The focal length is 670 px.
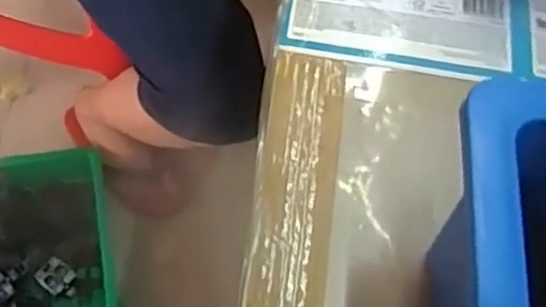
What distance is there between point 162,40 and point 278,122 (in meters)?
0.367

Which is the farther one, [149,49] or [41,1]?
[41,1]

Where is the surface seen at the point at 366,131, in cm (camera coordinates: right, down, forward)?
(5.1, -1.3, 38.1)

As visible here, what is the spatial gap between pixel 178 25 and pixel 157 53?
0.037m

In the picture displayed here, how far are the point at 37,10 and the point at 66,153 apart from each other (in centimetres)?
41.3

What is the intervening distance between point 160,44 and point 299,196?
405 mm

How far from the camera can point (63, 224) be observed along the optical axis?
1.052m

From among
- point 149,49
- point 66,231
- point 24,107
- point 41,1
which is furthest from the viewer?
point 41,1

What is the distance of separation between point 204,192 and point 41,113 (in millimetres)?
361

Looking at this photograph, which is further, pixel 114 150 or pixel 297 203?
pixel 114 150

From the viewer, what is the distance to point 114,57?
99.4 centimetres

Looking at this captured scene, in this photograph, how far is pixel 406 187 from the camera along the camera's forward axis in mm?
367

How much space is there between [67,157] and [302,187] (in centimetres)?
79.3

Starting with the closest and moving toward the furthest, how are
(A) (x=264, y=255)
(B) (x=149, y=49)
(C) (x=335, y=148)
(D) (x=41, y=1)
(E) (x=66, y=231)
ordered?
(A) (x=264, y=255) < (C) (x=335, y=148) < (B) (x=149, y=49) < (E) (x=66, y=231) < (D) (x=41, y=1)

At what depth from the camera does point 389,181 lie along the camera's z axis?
1.209 feet

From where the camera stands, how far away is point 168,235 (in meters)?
1.091

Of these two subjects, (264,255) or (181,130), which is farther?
(181,130)

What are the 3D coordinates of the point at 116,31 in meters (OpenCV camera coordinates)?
(-0.171, -0.133, 0.709)

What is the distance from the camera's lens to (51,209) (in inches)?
41.64

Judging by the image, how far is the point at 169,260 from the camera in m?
1.081

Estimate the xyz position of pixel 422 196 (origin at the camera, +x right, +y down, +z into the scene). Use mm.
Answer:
(78, 23, 364)

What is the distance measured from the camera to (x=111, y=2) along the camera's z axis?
2.303 feet

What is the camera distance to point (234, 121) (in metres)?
0.713
